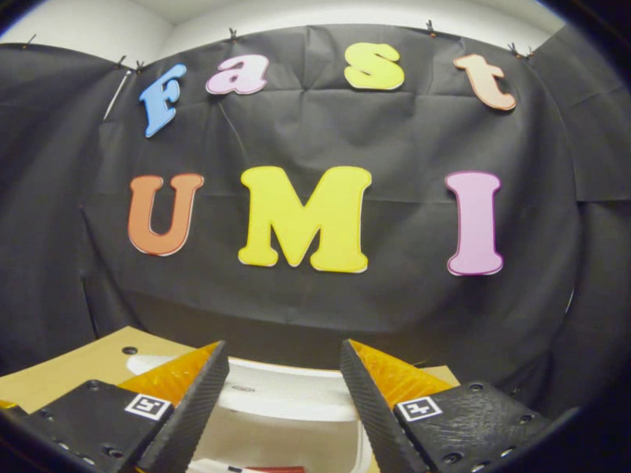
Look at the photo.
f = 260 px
Of the spot at (185,335) and the spot at (364,59), the shallower in depth is the spot at (364,59).
The spot at (464,305) sits 57 cm from the camera.
The distance from the camera to the spot at (215,201) comes out to 69 cm.
